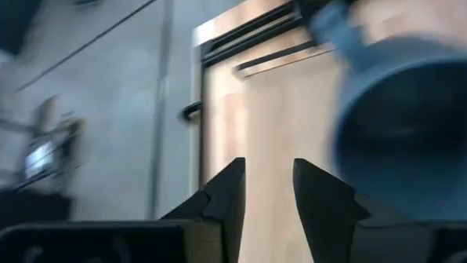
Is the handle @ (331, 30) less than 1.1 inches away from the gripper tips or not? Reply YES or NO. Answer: NO
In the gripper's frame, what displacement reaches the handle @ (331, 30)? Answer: right 1.2 inches, up 2.2 inches and forward 1.2 inches
